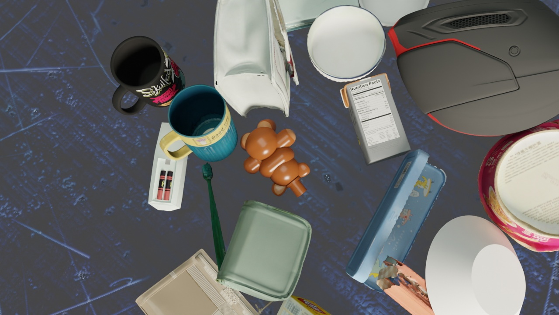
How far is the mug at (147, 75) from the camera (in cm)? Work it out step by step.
Edges: (138, 35), (137, 112)
Actual size ~ 12.2 cm
Apparent size = sqrt((138 - 137)**2 + (112 - 35)**2) = 77 px
Focal length ~ 400 px
Distance = focal length * actual size / apparent size = 400 * 12.2 / 77 = 63.4 cm
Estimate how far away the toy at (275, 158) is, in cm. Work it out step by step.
Edges: (274, 122), (274, 194)
Actual size ~ 11.1 cm
Apparent size = 194 - 122 = 72 px
Distance = focal length * actual size / apparent size = 400 * 11.1 / 72 = 61.7 cm
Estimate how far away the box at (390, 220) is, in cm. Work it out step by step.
Edges: (428, 154), (359, 282)
Actual size ~ 20.8 cm
Apparent size = sqrt((428 - 359)**2 + (282 - 154)**2) = 145 px
Distance = focal length * actual size / apparent size = 400 * 20.8 / 145 = 57.4 cm
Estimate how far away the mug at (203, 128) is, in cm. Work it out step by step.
Edges: (160, 142), (237, 141)
Actual size ~ 11.6 cm
Apparent size = sqrt((237 - 160)**2 + (142 - 141)**2) = 77 px
Distance = focal length * actual size / apparent size = 400 * 11.6 / 77 = 60.3 cm
